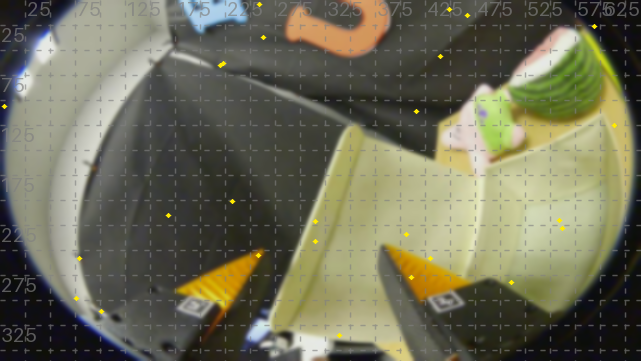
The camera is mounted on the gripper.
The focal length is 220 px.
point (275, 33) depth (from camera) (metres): 0.611
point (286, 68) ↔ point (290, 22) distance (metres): 0.247
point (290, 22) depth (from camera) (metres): 0.542
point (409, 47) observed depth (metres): 0.460
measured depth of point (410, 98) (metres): 0.642
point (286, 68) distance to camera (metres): 0.769
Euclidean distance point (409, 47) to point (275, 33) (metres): 0.488
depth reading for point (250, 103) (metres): 0.839
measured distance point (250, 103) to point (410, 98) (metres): 0.645
